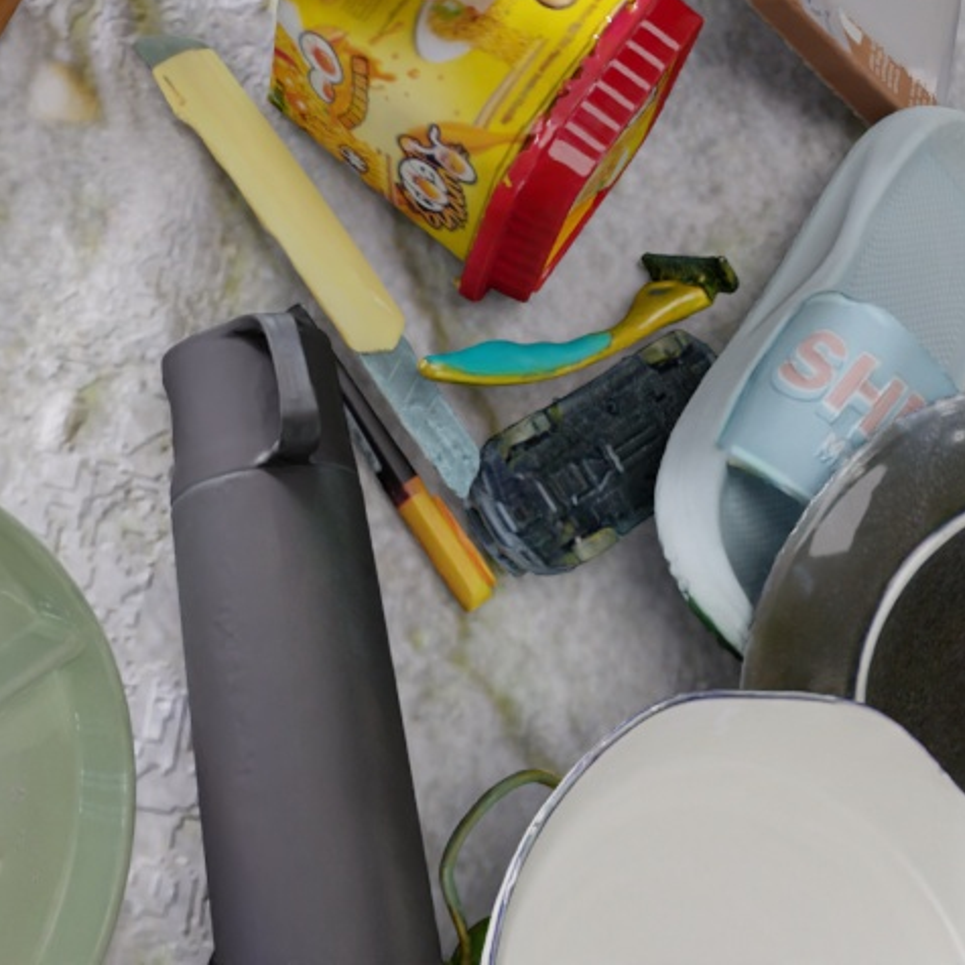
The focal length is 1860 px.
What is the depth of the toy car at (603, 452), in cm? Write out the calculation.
Edges: (465, 511), (713, 359)
True span across the line of sight ≈ 10.4 cm
Apparent span = √((713 − 465)² + (511 − 359)²) = 291 px
Depth = focal length × true span / apparent span = 1860 × 10.4 / 291 = 66.5 cm
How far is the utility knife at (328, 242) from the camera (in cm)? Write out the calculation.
Edges: (163, 37), (476, 474)
True span across the line of sight ≈ 19.0 cm
Apparent span = √((476 − 163)² + (474 − 37)²) = 538 px
Depth = focal length × true span / apparent span = 1860 × 19.0 / 538 = 65.7 cm
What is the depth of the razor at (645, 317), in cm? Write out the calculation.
Edges: (454, 384), (724, 258)
True span across the line of sight ≈ 10.6 cm
Apparent span = √((724 − 454)² + (384 − 258)²) = 298 px
Depth = focal length × true span / apparent span = 1860 × 10.6 / 298 = 66.2 cm
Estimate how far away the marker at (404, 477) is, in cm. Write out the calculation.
Edges: (336, 371), (492, 597)
True span across the line of sight ≈ 9.6 cm
Apparent span = √((492 − 336)² + (597 − 371)²) = 275 px
Depth = focal length × true span / apparent span = 1860 × 9.6 / 275 = 64.9 cm
